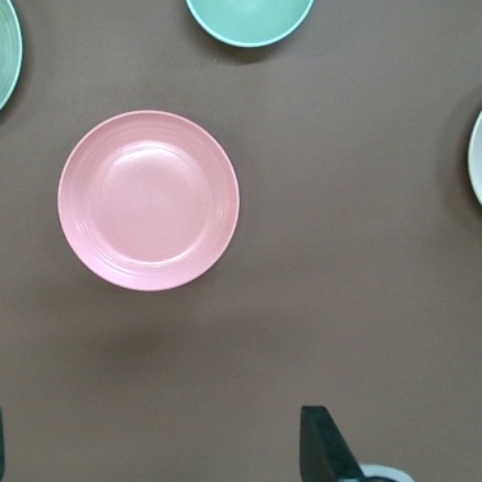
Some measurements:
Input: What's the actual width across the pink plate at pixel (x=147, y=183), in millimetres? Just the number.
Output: 197
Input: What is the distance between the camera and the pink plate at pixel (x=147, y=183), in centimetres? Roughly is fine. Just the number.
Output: 57
